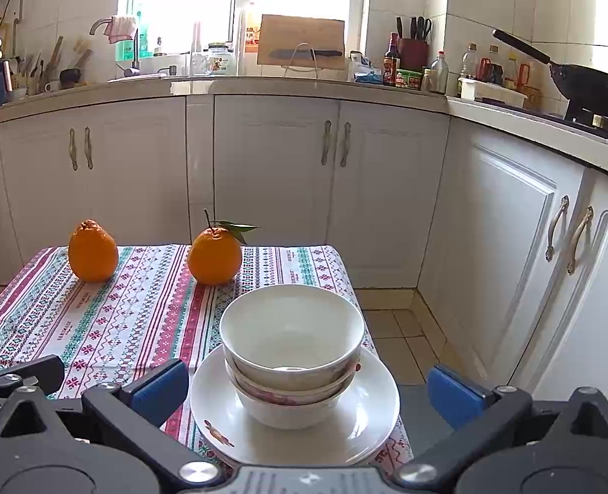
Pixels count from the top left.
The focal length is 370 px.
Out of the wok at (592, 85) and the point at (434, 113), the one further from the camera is the point at (434, 113).
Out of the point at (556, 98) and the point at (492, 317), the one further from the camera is the point at (556, 98).
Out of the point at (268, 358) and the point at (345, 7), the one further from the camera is the point at (345, 7).
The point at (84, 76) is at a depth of 1.342 metres.
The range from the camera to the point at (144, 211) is 1.177 metres.
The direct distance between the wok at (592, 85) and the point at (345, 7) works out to 1.188 metres.
